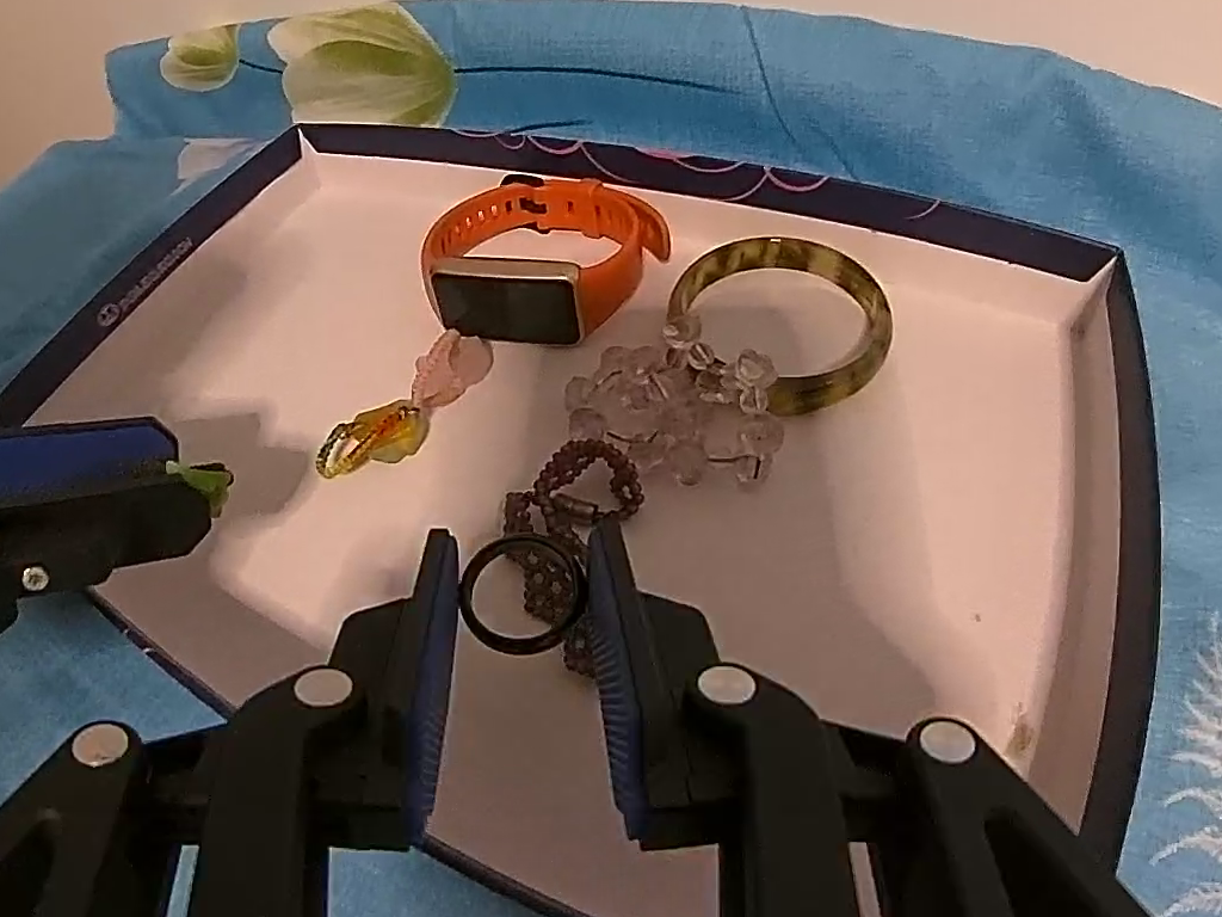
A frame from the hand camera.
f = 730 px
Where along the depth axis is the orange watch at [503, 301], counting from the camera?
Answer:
Somewhere near 7.7 in.
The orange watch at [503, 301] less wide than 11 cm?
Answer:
yes
